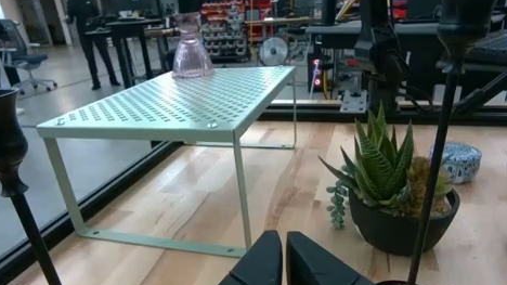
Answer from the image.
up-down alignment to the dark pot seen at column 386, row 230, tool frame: Down by 102 millimeters.
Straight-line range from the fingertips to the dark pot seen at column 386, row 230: 259 millimeters.
